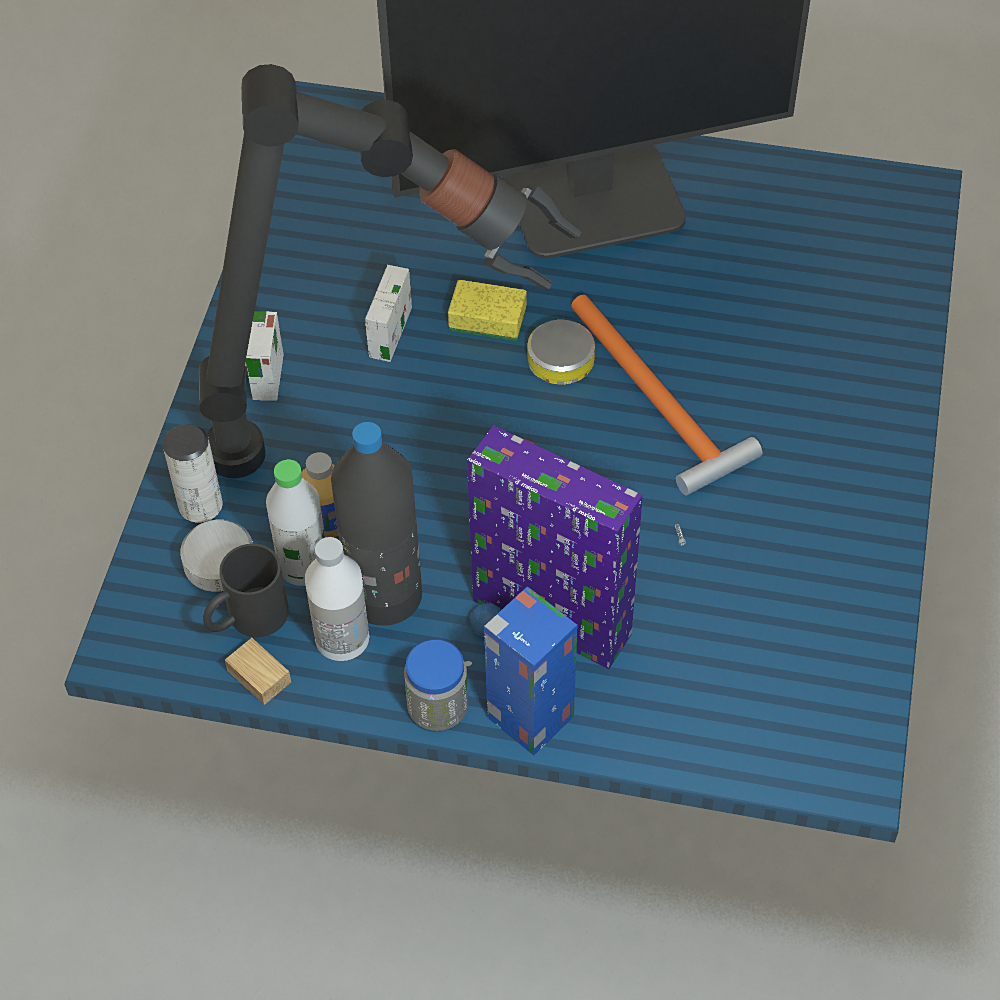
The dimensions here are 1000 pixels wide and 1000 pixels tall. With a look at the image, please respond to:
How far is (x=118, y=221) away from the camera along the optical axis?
383.4 cm

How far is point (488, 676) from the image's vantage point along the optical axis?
212.5 centimetres

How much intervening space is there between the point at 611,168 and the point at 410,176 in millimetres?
595

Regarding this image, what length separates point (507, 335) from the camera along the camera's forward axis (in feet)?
8.254

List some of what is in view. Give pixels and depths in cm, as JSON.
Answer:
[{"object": "box", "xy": [530, 670], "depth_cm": 203.1}]

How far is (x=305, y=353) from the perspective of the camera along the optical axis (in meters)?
2.516

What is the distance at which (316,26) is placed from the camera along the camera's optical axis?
4.152 meters

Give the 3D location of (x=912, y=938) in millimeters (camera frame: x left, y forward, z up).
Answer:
(-622, 2959, -661)

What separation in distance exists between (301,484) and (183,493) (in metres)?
0.196

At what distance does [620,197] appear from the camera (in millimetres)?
2654

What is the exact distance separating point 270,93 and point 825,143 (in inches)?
86.92

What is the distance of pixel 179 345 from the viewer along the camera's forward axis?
3650mm

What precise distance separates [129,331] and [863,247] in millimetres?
1585

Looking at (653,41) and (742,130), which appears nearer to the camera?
(653,41)

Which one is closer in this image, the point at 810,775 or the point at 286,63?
the point at 810,775

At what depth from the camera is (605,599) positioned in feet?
6.979

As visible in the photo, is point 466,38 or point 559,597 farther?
point 466,38

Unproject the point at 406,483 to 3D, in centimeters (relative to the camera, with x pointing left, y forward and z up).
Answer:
(10.0, 210.0, 1.8)
